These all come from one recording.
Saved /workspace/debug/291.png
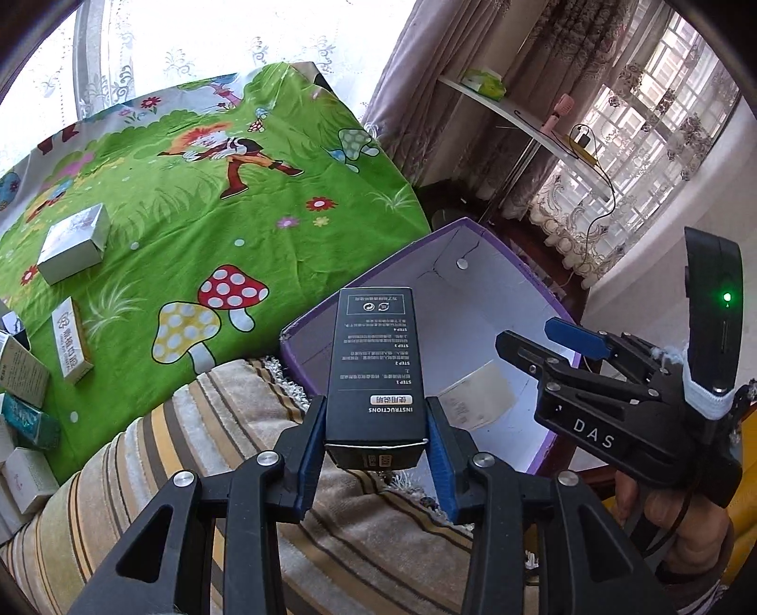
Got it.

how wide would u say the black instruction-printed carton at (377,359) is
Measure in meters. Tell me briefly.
I'd say 0.037 m.
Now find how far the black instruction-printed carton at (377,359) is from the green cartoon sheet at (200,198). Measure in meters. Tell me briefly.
Somewhere around 0.301 m.
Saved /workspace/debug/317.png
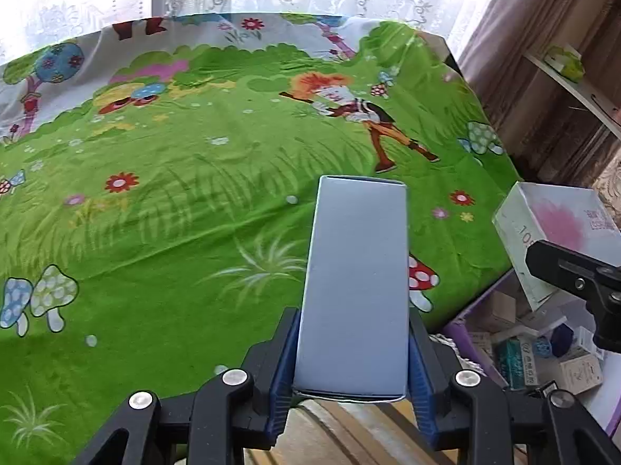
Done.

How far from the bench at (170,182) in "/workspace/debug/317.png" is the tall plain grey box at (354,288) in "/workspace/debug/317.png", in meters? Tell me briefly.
0.277 m
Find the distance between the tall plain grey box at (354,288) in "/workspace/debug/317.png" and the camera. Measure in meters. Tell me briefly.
The camera is 0.106 m from the tall plain grey box at (354,288) in "/workspace/debug/317.png".
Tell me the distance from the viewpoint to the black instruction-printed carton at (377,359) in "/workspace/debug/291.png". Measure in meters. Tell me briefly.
0.119 m.
